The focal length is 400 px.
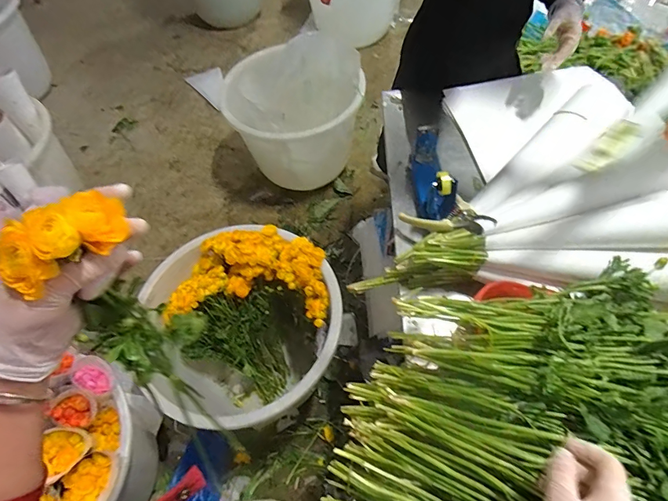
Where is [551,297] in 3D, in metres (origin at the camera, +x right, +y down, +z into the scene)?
(0.318, 0.069, 0.592)

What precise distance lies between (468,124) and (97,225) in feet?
2.867

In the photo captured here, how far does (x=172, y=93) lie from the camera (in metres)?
2.430

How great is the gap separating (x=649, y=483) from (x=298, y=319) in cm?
111.7

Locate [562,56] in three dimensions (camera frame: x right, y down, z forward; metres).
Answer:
(0.477, -0.404, 0.841)

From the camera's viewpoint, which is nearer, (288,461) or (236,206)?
(288,461)

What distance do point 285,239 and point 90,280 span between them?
93.3cm

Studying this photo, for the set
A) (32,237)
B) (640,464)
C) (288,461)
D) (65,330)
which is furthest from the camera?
(288,461)

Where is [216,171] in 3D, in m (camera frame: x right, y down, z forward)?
(-0.640, -0.431, 2.201)

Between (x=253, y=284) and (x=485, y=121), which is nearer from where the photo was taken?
(x=485, y=121)

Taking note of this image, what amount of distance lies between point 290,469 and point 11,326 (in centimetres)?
121.2

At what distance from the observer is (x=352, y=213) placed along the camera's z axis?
182.6 centimetres

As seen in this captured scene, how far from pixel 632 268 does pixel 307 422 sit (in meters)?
1.092

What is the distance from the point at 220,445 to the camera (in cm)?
132.7

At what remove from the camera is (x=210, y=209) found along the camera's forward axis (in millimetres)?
1940

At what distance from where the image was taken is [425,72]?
100.0 cm

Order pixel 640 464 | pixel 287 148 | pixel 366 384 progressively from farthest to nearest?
1. pixel 287 148
2. pixel 366 384
3. pixel 640 464

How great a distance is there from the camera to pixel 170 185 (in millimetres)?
2027

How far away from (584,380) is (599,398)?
53 mm

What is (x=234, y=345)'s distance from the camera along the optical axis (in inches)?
48.66

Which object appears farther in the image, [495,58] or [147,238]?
[147,238]

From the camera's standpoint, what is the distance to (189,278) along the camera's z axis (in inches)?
49.61

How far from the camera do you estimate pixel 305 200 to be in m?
1.901
